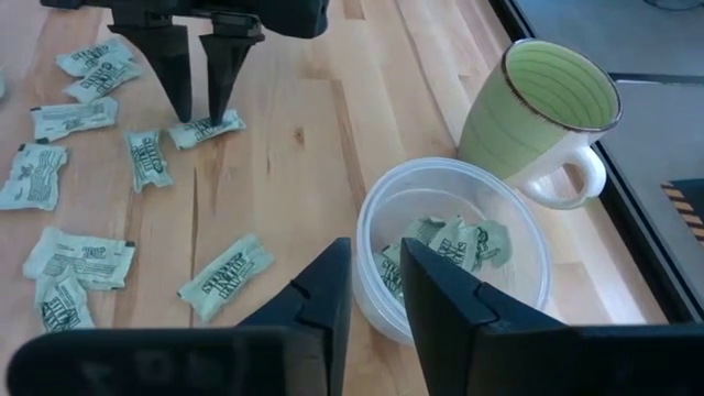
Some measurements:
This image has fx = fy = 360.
The real width of the pale green sachet seen at x=213, y=287 is roughly 25 millimeters.
The range from the camera to the pale green sachet seen at x=213, y=287 is 226 millimeters.
Judging from the image, the pale green sachet seen at x=213, y=287 is about 57 millimeters long.
